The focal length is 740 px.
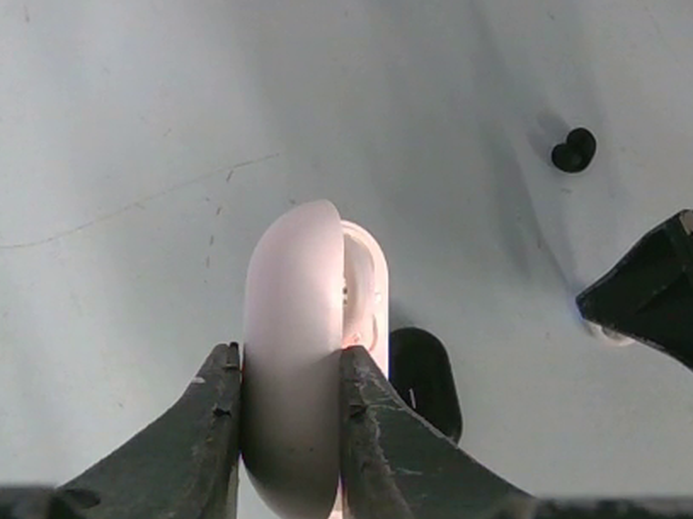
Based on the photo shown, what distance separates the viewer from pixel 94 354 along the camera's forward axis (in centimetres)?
33.7

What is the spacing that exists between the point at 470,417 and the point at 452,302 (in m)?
0.061

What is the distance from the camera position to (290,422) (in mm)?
135

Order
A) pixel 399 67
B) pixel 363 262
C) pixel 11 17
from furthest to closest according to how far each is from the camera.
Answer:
pixel 399 67 → pixel 11 17 → pixel 363 262

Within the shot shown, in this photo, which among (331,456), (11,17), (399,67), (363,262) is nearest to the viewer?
(331,456)

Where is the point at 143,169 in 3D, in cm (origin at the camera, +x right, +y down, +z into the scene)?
(-10.1, -4.5, 35.9)

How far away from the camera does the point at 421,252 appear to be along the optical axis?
39.6cm

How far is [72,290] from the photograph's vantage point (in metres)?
0.339

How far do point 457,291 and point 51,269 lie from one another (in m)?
0.207

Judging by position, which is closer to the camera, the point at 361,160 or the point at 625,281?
the point at 625,281

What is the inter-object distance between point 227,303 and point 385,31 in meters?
0.178

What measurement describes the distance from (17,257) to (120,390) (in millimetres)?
78

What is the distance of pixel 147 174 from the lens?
1.179 feet

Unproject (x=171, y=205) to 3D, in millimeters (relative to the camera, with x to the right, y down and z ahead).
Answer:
(-88, -27, 360)

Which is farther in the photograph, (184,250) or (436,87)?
(436,87)

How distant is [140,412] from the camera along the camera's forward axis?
1.110ft

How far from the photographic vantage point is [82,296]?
339 mm

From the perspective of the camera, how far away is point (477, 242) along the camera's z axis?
0.407m

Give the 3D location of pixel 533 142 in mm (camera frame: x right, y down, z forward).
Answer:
(107, -67, 429)

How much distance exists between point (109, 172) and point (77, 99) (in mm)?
40

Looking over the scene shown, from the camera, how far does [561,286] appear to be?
1.369ft

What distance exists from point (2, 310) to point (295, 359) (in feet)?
0.794
